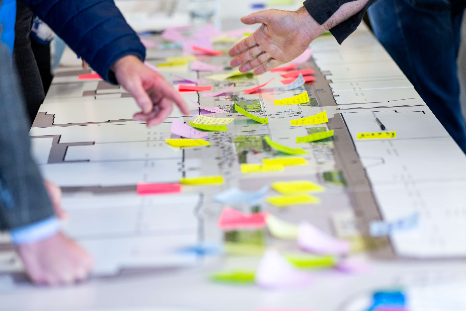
By my estimate, the yellow sticky note at <291, 200> is 106.3 cm from the camera.
The photo places the light blue shirt cuff at a depth of 92.0 cm.
Weighing the neon green sticky note at <311, 260> against the lavender sticky note at <186, 130> for camera distance, the nearer is the neon green sticky note.
Physically, the lavender sticky note at <186, 130> is about 7.3 cm in length.
